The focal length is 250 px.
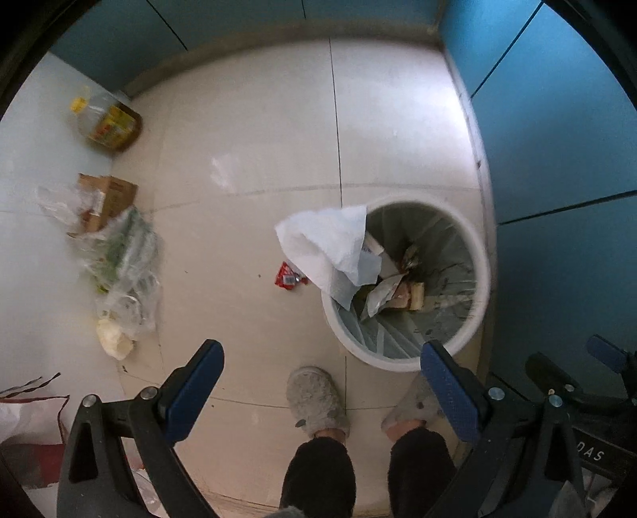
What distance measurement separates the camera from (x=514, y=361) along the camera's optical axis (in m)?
0.357

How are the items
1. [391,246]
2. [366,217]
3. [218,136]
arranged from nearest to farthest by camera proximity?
[366,217] → [391,246] → [218,136]

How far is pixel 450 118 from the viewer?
54.2cm

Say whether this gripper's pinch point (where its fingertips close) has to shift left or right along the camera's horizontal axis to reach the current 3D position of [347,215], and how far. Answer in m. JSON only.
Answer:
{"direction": "right", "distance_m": 0.033}

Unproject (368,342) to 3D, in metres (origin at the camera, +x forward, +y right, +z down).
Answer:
(0.347, 0.069, 0.106)

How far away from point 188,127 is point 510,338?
104.5 centimetres

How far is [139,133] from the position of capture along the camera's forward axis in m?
0.625

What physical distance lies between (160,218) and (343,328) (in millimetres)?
651

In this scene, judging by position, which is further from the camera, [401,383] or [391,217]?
[401,383]

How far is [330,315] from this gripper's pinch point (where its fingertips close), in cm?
19.1

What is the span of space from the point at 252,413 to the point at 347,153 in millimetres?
772

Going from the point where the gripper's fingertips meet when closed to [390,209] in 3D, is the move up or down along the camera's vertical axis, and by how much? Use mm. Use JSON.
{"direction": "up", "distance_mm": 121}

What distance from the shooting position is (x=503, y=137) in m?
0.345

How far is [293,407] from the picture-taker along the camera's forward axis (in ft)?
1.771

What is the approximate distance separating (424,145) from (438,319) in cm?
45.8

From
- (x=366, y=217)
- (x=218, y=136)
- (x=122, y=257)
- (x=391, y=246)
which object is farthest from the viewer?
(x=218, y=136)

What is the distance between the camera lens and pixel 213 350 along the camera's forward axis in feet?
0.333

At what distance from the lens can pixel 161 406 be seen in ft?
0.202

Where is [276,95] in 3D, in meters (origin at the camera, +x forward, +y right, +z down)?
(0.584, -0.135, -0.520)

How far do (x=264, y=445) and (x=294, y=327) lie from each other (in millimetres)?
427

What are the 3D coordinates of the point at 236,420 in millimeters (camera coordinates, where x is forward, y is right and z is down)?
(622, -263, 465)

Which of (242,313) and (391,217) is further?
(242,313)

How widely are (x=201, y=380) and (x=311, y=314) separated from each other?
20.07 inches

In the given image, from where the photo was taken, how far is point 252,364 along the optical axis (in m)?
0.610

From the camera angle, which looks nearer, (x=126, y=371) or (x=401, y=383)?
(x=401, y=383)

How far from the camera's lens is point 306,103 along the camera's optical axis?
0.577 metres

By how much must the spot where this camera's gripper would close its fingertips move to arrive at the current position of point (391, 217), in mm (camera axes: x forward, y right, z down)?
(221, 104, -114)
